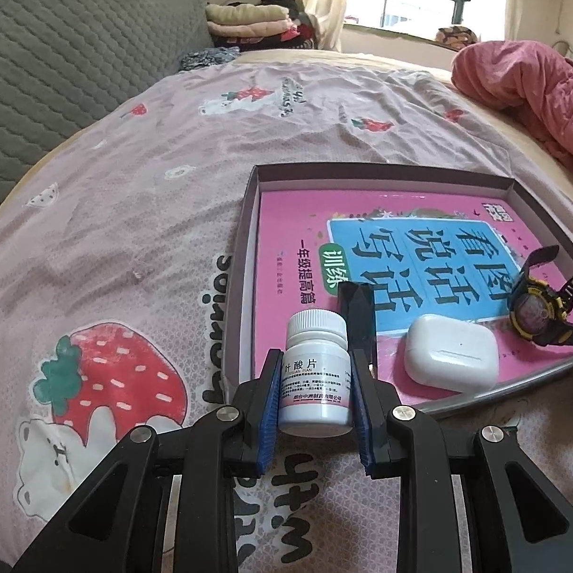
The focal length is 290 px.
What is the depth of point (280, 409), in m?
0.094
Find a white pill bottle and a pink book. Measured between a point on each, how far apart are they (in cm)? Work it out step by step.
White pill bottle: at (315, 374), depth ≈ 9.5 cm
Pink book: at (286, 223), depth ≈ 23.9 cm
Gap in the image plane ≈ 8.4 cm
Depth gap = 23.9 − 9.5 = 14.4 cm
Distance = √(gap in the image plane² + depth gap²) = √(8.4² + 14.4²) = 16.7 cm
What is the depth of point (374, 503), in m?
0.115
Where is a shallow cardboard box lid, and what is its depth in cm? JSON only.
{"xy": [248, 242], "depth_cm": 20.5}
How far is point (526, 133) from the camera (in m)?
0.623
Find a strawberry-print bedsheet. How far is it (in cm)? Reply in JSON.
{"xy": [111, 195], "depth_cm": 25.4}
